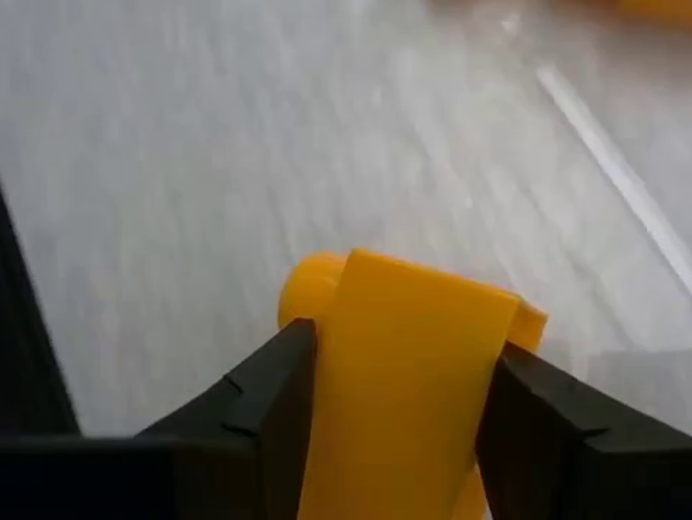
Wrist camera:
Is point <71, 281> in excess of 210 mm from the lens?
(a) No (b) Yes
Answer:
a
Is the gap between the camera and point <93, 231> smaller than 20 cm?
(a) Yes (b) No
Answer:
a
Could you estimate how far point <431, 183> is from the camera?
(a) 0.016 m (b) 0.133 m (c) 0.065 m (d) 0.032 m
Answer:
b
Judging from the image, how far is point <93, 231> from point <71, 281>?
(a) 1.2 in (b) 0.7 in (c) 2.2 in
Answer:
b
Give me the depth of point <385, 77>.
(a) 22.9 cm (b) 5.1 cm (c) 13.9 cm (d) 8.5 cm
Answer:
c
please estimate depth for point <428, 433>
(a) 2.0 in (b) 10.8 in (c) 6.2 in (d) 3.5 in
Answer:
d
